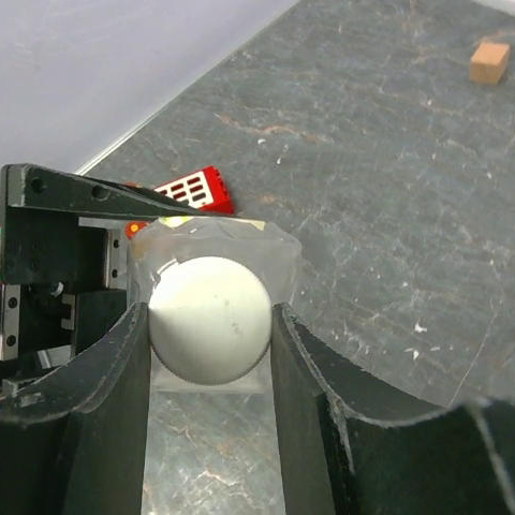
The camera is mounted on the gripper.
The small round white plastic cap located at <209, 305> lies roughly 16 millimeters from the fingertips.
